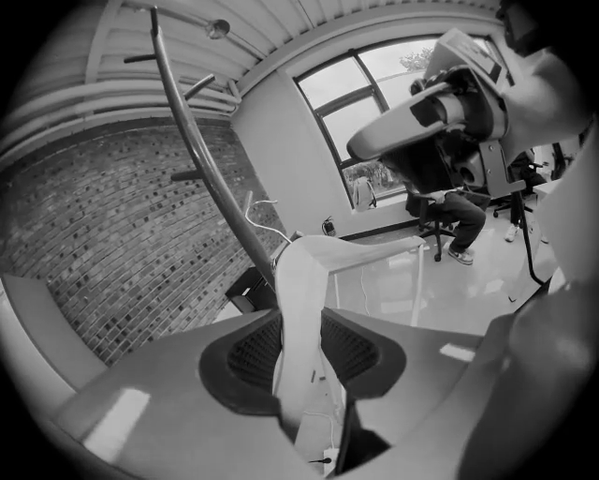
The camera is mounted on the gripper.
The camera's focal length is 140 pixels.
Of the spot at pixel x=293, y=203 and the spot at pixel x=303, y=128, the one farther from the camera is the spot at pixel x=293, y=203.
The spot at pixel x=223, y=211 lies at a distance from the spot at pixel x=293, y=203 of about one hundred ninety-eight centimetres.
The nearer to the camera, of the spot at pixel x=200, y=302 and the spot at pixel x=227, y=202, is the spot at pixel x=227, y=202.
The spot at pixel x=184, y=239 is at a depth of one hundred five centimetres.
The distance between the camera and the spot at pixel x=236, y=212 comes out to twenty-two centimetres.
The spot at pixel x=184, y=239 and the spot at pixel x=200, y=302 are fifty-eight centimetres apart.
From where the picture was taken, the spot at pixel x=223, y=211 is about twenty-one centimetres away.
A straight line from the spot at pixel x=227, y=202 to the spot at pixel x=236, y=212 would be two centimetres long.
